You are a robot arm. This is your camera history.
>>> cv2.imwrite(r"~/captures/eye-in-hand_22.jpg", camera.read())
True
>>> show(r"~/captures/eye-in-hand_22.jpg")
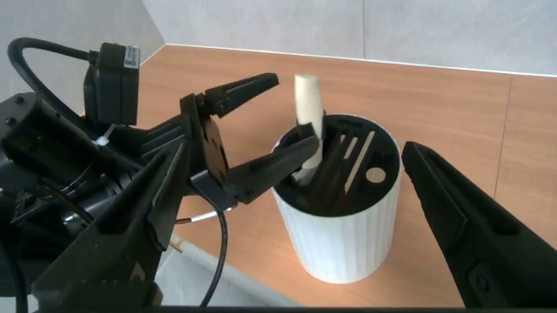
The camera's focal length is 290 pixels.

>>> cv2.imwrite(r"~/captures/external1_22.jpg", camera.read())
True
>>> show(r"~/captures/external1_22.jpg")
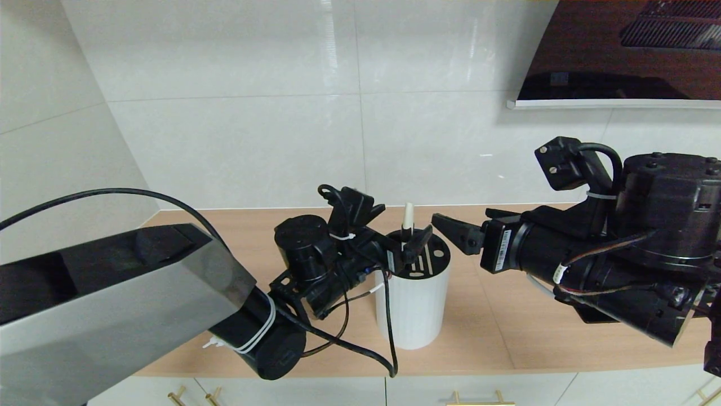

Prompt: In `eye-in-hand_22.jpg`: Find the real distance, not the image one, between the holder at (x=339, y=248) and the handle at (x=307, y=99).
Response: ~18.2 centimeters

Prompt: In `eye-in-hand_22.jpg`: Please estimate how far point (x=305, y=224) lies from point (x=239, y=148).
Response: ~38.6 centimeters

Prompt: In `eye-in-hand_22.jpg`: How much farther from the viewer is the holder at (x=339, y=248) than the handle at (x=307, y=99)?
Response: ~5.3 centimeters

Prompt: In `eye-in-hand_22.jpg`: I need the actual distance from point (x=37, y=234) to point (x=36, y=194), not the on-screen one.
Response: ~3.9 centimeters

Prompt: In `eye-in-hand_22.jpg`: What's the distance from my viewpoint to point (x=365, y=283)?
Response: ~42.1 centimeters

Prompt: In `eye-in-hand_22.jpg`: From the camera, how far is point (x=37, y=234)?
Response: ~24.7 centimeters

